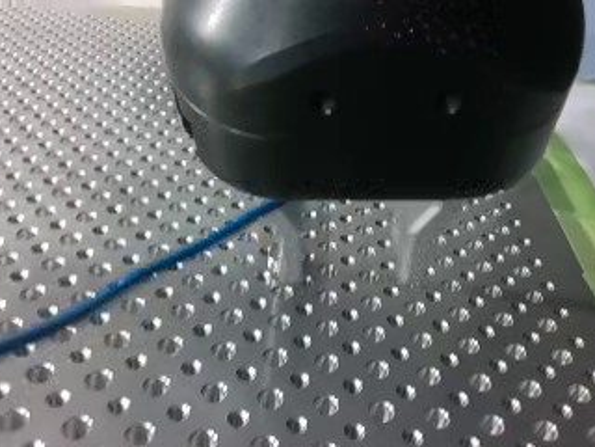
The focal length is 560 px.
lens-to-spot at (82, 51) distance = 49.9 cm
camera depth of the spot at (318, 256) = 27.7 cm
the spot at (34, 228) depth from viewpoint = 27.0 cm
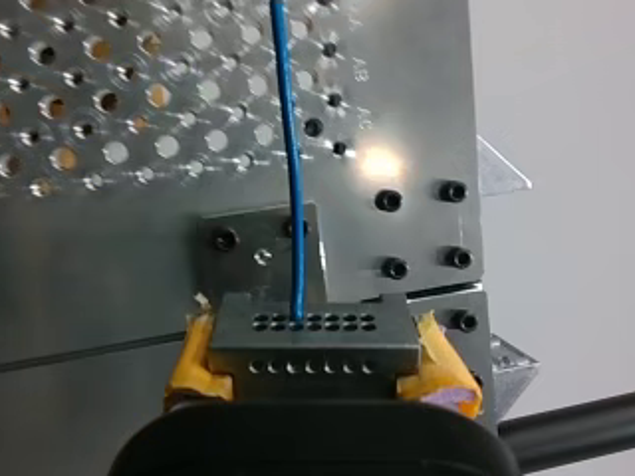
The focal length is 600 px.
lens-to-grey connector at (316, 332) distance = 11.9 cm
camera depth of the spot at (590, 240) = 31.7 cm
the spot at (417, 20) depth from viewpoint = 25.4 cm
